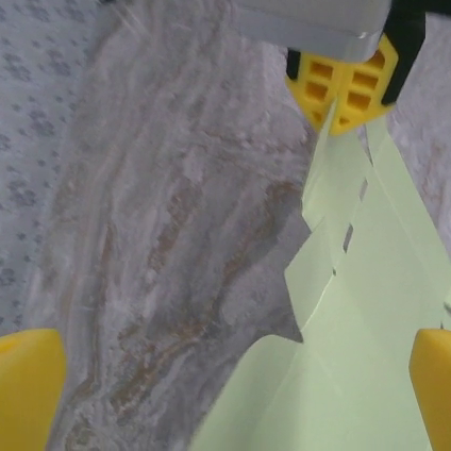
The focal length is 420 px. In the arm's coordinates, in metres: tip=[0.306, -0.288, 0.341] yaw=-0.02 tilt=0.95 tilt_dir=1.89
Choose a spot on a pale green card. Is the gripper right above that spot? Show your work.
Pale green card: at (351, 301)
Where the gripper would land: (362, 372)
Offset right in the image: about 0.000 m
Offset up in the image: about 0.036 m
Image right, in the arm's axes = (cos(yaw), sin(yaw)) = (cos(-0.02), sin(-0.02)) = (1.000, -0.020)
Image up, in the arm's axes = (-sin(yaw), cos(yaw)) = (0.020, 1.000)
Move = offset right * image right + offset up * image up = 0.000 * (1.000, -0.020) + 0.036 * (0.020, 1.000) = (0.001, 0.036) m
New position = tip + move = (0.306, -0.288) + (0.001, 0.036) = (0.307, -0.252) m
Distance to move = sqrt(0.001^2 + 0.036^2) = 0.036 m
Lined up (within 0.02 m)? 0.036 >= 0.02, so no
